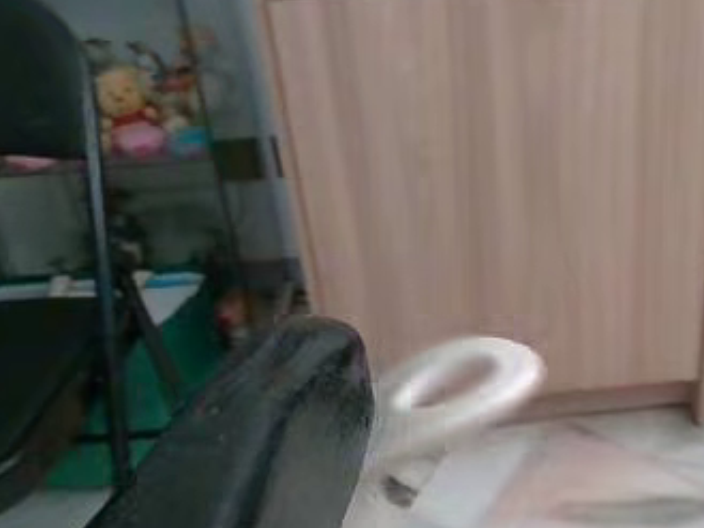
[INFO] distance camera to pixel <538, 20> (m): 0.992
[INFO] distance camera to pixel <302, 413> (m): 0.077
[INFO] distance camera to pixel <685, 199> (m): 1.071
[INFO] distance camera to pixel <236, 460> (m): 0.068
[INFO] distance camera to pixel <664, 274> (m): 1.119
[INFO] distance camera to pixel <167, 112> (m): 1.398
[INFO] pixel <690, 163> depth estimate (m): 1.050
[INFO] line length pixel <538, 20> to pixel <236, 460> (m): 0.995
